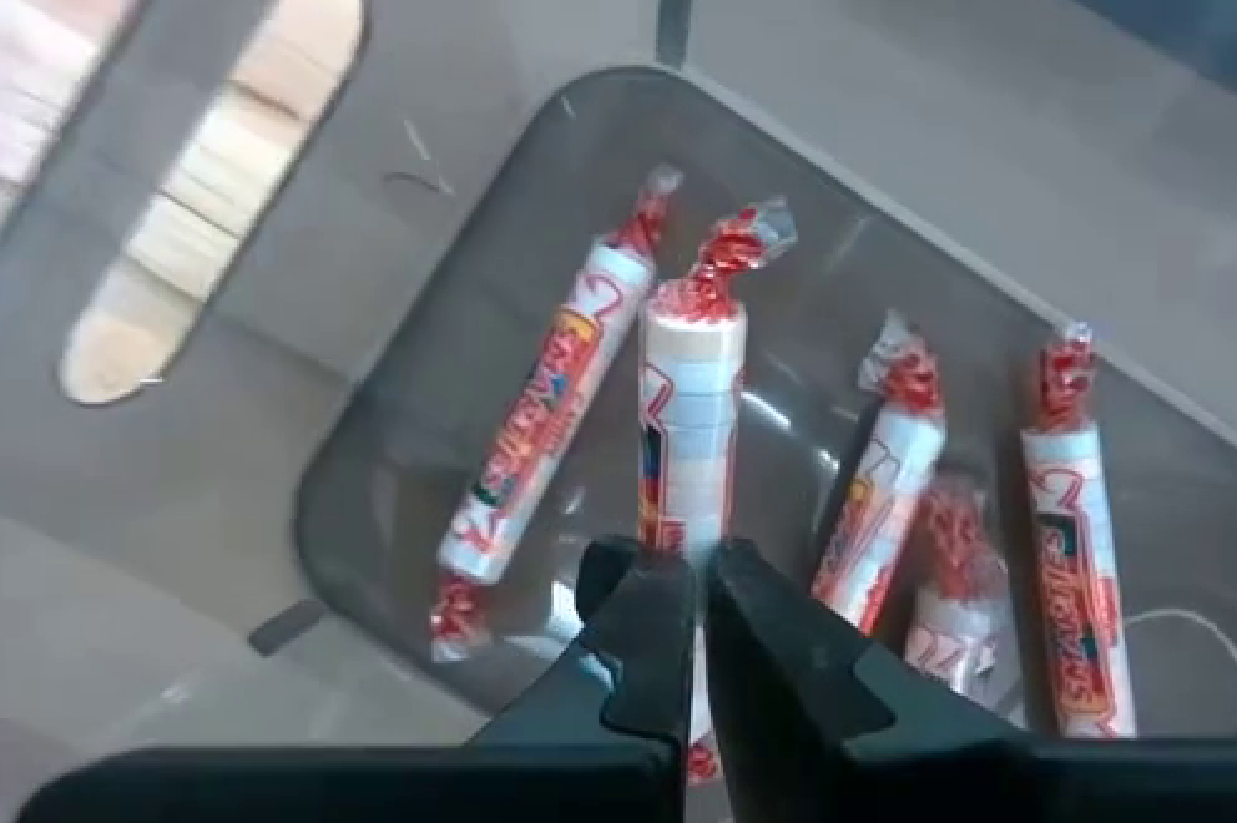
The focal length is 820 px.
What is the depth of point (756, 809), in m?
0.080
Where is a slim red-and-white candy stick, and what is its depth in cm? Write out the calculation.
Pixel: (1078, 577)
Edges: (1036, 538), (1110, 529)
Size in pixels = sqrt((1110 - 1036)^2 + (538 - 529)^2) = 75 px
Real size ≈ 1.3 cm
Distance = focal length * real size / size in pixels = 820 * 1.3 / 75 = 14.2 cm
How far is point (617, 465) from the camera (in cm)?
14.8
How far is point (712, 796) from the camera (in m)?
0.156
